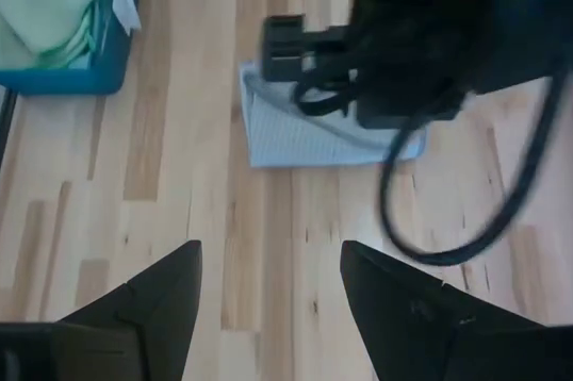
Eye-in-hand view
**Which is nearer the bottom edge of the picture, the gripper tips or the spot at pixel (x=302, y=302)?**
The spot at pixel (x=302, y=302) is nearer the bottom of the picture than the gripper tips.

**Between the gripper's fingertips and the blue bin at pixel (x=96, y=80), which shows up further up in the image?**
The blue bin at pixel (x=96, y=80) is further up in the image.

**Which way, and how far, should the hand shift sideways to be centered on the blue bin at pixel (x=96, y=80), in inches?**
From here, 7.6 in to the left.

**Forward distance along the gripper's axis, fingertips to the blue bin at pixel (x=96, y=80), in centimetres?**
Roughly 37.0 cm ahead of the tips.

